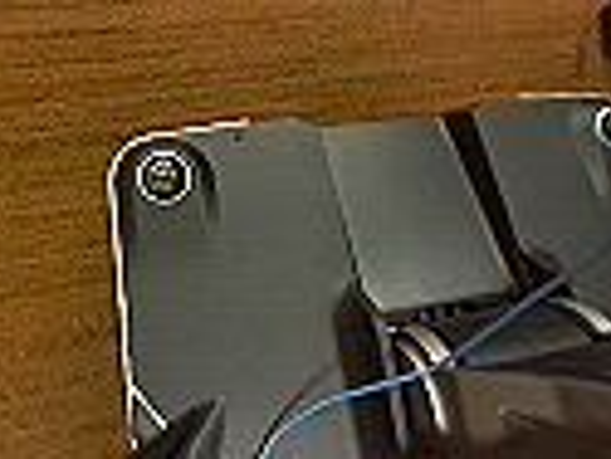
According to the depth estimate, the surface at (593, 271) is 52.0 cm from the camera.
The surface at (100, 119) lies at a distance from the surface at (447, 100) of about 61.8 cm.
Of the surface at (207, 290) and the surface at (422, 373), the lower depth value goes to the surface at (422, 373).
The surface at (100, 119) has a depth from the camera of 71.4 cm.
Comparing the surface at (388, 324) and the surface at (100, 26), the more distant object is the surface at (100, 26).
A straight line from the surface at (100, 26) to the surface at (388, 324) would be 66.7 cm long.
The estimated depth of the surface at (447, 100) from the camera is 84.1 cm.
